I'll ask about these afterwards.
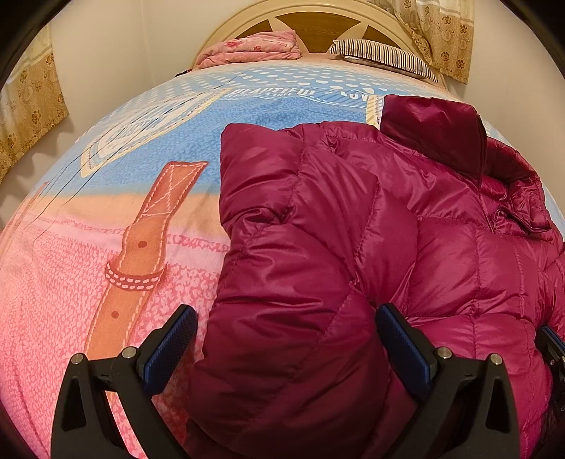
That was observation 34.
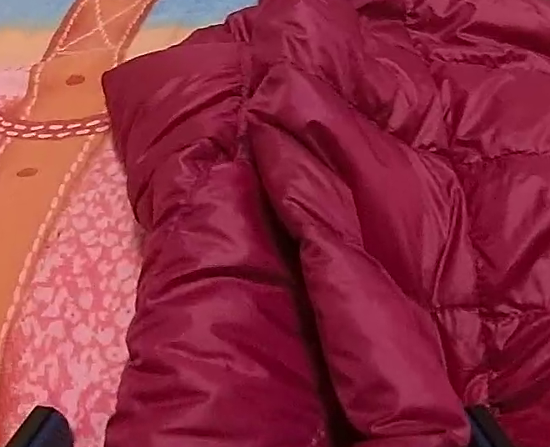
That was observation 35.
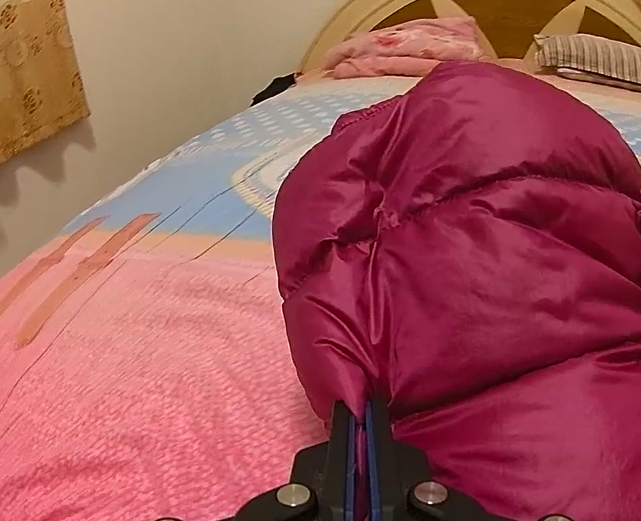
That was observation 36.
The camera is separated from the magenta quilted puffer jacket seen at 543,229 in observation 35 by 130 millimetres.
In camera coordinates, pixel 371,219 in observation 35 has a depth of 116 millimetres.
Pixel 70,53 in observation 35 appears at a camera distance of 223 millimetres.
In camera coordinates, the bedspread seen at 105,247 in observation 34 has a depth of 136 millimetres.
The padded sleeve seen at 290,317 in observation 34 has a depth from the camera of 69 millimetres.
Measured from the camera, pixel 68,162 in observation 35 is 172 millimetres away.
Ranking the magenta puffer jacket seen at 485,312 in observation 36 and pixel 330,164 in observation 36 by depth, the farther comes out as pixel 330,164 in observation 36.
